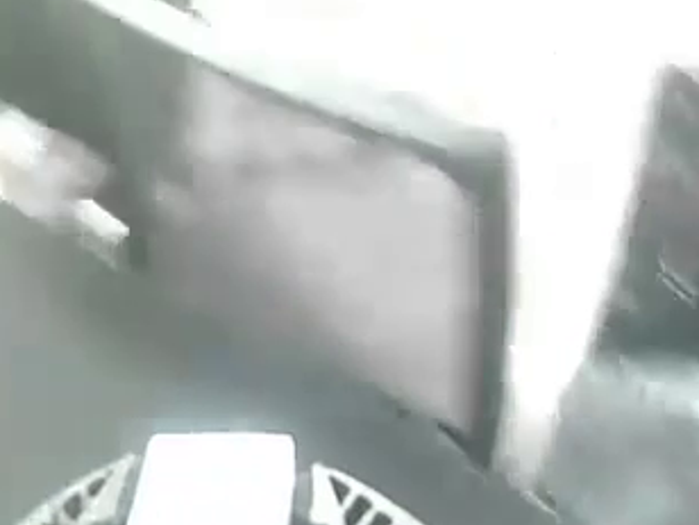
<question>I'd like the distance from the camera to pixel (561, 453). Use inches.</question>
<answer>33.1 inches</answer>
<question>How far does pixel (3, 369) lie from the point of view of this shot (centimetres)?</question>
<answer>54.5 centimetres</answer>
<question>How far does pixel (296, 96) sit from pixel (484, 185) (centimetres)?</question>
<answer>14.4 centimetres</answer>
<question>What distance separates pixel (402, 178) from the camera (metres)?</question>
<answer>0.619 metres</answer>
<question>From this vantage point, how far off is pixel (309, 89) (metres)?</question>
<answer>0.649 metres</answer>
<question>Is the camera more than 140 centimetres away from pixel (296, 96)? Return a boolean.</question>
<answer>false</answer>
